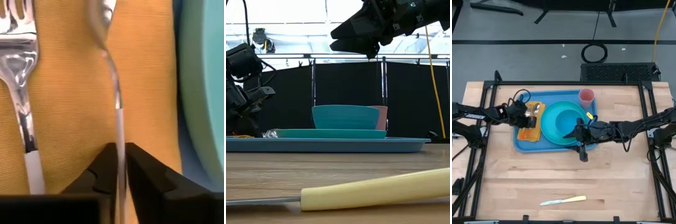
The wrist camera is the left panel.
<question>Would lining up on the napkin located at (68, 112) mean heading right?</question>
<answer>No.</answer>
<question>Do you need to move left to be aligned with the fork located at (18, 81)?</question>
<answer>Yes.</answer>
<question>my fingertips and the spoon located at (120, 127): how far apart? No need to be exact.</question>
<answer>About 1 centimetre.</answer>
